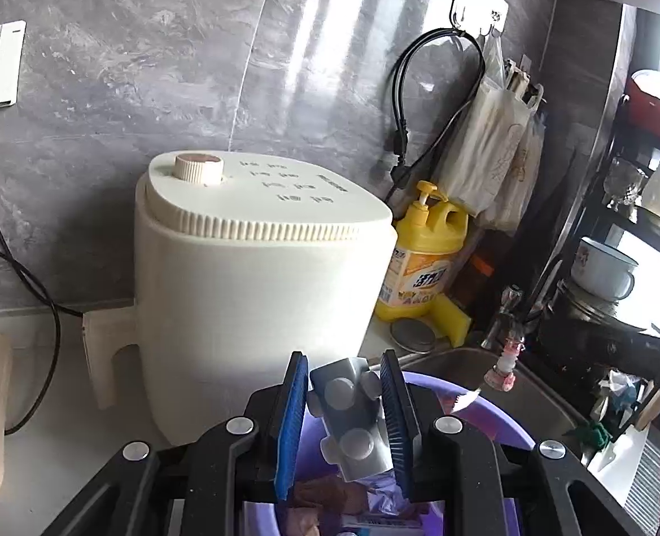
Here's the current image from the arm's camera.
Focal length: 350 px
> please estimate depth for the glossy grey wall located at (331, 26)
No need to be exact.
Close to 35 centimeters.
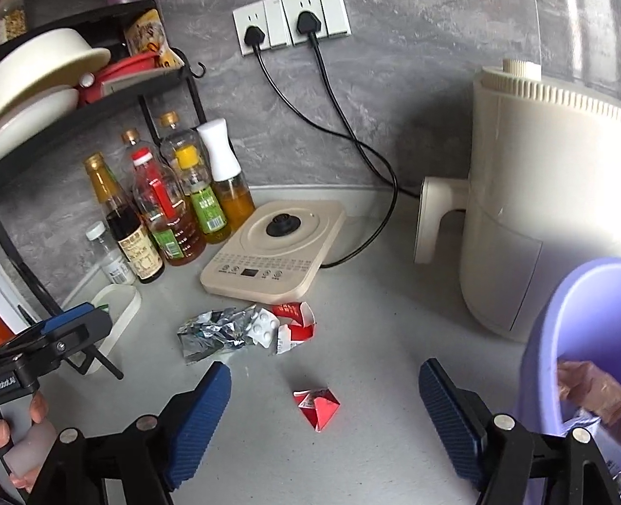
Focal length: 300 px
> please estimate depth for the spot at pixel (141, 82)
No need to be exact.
Close to 34 centimeters.
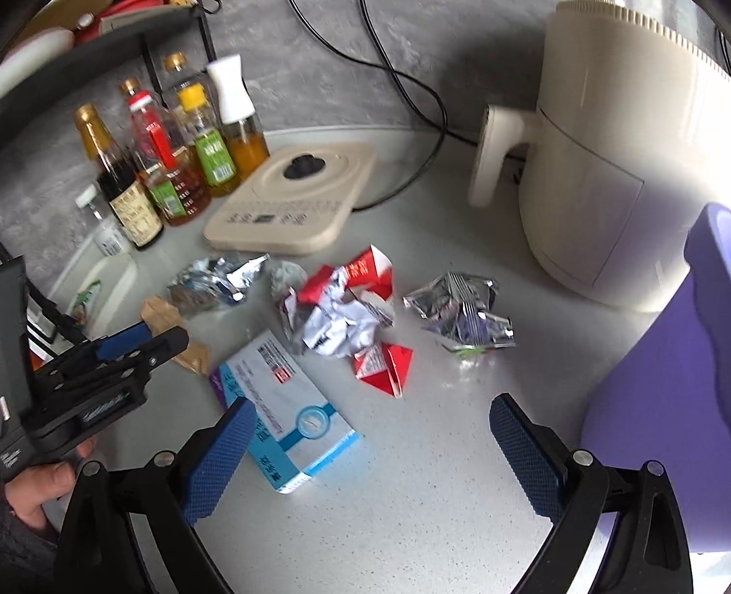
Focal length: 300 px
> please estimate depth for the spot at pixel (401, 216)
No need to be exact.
Close to 32 centimeters.
